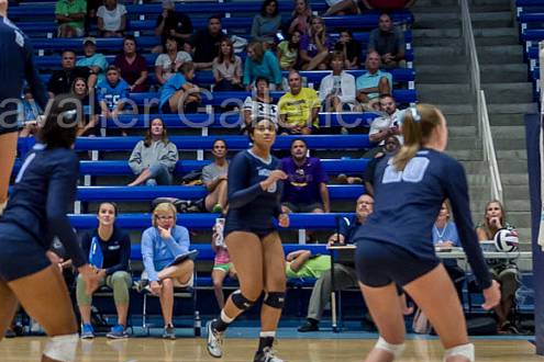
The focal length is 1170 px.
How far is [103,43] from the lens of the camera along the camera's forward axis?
1862 centimetres

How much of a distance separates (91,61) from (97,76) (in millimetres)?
649

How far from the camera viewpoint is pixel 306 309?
14.3 meters

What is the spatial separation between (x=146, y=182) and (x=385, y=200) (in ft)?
30.5

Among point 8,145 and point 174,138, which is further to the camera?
point 174,138

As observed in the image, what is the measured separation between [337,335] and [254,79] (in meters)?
5.15

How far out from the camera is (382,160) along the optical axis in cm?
652

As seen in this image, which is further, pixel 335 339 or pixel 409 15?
pixel 409 15

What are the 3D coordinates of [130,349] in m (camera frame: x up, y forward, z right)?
(-1.66, 11.54, -1.39)

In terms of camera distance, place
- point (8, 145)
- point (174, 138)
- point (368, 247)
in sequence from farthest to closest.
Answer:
point (174, 138)
point (8, 145)
point (368, 247)

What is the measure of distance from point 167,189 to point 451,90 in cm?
538

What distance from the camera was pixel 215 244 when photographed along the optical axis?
13482mm

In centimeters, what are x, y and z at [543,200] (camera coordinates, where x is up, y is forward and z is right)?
(-16, 1036, 233)

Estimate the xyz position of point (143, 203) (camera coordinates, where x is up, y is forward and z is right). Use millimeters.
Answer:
(-296, 15240, -1675)

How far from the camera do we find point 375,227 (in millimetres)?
6089

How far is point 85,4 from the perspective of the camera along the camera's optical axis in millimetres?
19217

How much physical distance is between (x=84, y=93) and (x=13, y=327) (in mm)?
4269

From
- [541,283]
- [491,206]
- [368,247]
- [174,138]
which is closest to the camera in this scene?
[368,247]

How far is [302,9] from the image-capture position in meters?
18.1

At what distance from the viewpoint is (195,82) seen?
56.8 feet

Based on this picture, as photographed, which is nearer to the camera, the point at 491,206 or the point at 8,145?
the point at 8,145

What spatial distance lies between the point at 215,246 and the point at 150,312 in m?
1.30

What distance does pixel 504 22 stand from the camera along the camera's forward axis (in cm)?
2008
